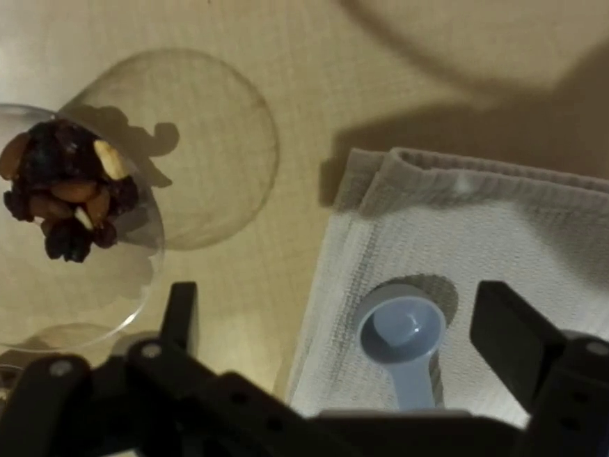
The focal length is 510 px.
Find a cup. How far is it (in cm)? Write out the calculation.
Location: (399, 319)
Edges: (358, 341), (435, 351)
Apparent span = √((435 - 358)² + (351 - 341)²) = 78 px
Real span ≈ 3.8 cm
Depth = focal length · real span / apparent span = 510 · 3.8 / 78 = 24.8 cm
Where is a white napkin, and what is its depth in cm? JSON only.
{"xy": [449, 221], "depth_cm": 23.7}
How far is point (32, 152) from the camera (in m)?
0.206
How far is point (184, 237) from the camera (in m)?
0.246
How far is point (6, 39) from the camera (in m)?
0.206
